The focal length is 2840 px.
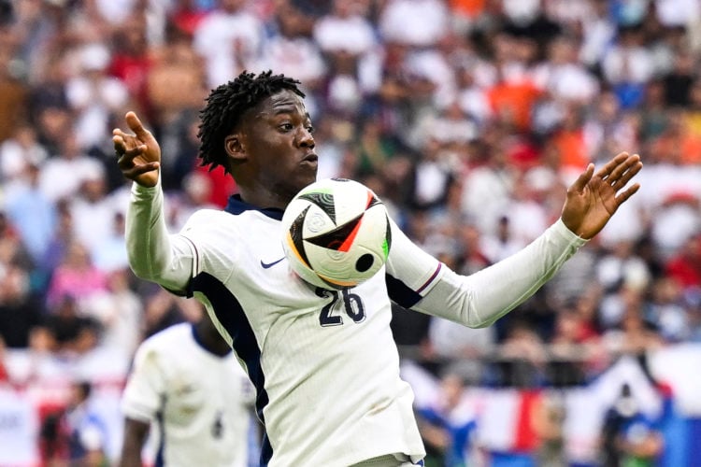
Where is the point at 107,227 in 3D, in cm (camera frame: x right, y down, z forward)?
(-234, -6, 2730)

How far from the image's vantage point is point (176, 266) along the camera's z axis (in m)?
10.0

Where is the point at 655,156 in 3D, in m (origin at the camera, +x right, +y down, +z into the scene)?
(3.28, -0.83, 30.53)

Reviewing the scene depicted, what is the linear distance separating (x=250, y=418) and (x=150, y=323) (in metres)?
7.03

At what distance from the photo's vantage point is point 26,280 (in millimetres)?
26281

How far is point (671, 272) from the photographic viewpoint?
28219 mm

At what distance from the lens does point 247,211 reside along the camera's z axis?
35.4 ft

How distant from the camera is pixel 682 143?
31234 mm

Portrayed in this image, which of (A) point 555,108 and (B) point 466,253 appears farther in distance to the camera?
(A) point 555,108

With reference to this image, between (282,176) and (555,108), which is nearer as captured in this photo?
(282,176)

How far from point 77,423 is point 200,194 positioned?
4933 millimetres

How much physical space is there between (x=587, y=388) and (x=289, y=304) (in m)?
13.5

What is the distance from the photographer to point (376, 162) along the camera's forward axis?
97.9 ft

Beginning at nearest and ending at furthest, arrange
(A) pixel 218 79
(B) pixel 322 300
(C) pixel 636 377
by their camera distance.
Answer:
(B) pixel 322 300 → (C) pixel 636 377 → (A) pixel 218 79

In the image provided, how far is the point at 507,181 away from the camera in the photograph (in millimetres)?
29609

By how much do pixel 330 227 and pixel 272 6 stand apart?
2388 cm

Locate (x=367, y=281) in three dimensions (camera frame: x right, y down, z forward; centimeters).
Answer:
(6, 18, 1065)

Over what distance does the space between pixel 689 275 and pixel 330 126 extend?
445 centimetres

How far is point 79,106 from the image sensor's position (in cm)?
2978

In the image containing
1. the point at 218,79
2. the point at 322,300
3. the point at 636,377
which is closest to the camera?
the point at 322,300

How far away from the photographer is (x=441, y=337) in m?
24.5

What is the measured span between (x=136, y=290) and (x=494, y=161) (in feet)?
18.4

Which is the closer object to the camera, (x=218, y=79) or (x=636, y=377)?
(x=636, y=377)
